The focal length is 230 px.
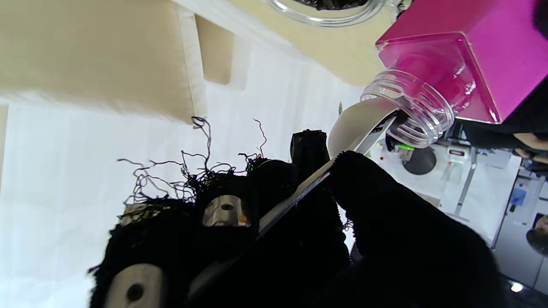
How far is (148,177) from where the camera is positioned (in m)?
0.431

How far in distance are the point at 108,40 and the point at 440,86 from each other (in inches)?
17.14

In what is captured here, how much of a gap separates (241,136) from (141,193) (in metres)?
0.246

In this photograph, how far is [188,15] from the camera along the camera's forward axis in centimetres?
43.9

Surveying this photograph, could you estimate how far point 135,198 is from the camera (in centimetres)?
42.4

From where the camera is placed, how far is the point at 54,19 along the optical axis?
312 millimetres

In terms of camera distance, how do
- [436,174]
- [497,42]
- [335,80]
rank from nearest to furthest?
[497,42]
[335,80]
[436,174]

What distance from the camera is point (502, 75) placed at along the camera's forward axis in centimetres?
10.4

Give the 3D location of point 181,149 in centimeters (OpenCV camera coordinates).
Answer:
(-17.7, -0.9, 46.7)

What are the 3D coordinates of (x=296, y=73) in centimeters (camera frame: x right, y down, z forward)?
(7.7, -23.3, 67.9)

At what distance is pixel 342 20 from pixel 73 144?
398 millimetres

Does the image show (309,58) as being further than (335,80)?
No

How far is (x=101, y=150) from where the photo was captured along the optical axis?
374mm

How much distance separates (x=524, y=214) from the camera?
2632 millimetres

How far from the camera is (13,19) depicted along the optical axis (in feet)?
0.938

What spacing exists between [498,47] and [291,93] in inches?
23.32

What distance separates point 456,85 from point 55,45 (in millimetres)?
450

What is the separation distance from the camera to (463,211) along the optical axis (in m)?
2.281

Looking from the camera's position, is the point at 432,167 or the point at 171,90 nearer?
the point at 171,90

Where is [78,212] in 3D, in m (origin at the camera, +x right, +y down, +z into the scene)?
(-0.302, 0.094, 0.367)

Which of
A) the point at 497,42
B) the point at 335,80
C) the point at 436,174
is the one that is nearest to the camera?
the point at 497,42

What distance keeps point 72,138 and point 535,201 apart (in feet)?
13.046

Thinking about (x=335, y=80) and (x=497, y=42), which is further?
(x=335, y=80)
